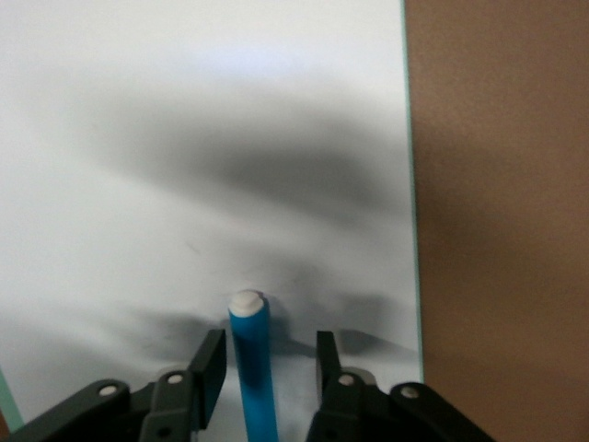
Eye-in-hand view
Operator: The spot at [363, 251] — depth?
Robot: around 156 millimeters
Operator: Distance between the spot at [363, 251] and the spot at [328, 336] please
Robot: around 39 millimeters
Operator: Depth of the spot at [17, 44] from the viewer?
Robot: around 138 millimeters
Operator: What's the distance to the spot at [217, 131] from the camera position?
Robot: around 144 millimeters
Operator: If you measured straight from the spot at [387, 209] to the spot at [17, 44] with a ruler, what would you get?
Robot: around 161 millimeters
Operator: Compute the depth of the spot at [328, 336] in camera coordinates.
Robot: around 149 millimeters
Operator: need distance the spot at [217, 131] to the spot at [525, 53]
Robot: around 122 millimeters
